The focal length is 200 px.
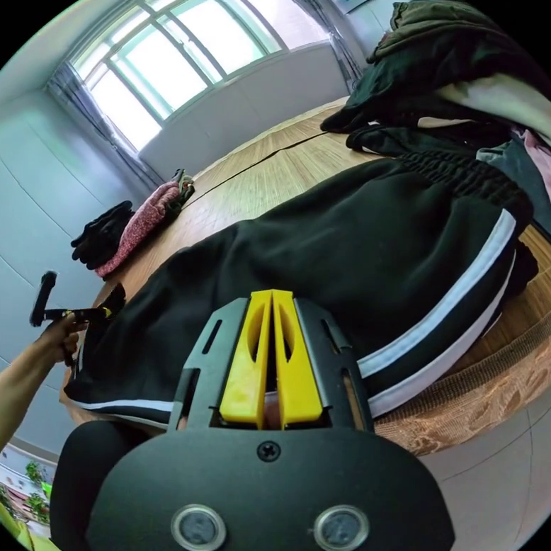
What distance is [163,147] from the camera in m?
2.291

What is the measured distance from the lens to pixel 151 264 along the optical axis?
0.734 meters

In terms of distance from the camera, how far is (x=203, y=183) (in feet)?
4.082

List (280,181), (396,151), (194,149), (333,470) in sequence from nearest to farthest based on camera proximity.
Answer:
(333,470), (396,151), (280,181), (194,149)

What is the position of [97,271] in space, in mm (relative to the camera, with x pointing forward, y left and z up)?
(1047, 1230, 74)

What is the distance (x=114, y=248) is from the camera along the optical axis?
1001mm

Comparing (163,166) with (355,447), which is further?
(163,166)

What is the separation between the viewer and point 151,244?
3.072ft

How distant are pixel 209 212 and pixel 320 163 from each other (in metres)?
0.433

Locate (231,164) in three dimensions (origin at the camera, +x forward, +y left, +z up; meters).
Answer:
(1.207, 0.288, 0.743)

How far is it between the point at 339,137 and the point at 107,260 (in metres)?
1.445

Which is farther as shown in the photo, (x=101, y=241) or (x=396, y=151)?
(x=101, y=241)

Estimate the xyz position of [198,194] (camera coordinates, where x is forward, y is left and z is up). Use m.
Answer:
(1.070, 0.442, 0.482)

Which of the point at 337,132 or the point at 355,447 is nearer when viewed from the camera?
the point at 355,447

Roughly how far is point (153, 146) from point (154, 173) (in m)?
0.422

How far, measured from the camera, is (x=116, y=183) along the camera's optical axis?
2281mm

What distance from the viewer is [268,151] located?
93.6 centimetres

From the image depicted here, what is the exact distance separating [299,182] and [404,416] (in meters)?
0.535

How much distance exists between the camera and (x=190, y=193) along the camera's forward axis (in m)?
1.203

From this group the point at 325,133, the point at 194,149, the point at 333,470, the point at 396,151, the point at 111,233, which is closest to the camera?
the point at 333,470

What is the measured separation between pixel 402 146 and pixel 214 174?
123.2 cm

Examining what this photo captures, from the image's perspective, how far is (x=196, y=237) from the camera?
0.616m

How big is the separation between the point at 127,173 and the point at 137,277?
2.881m
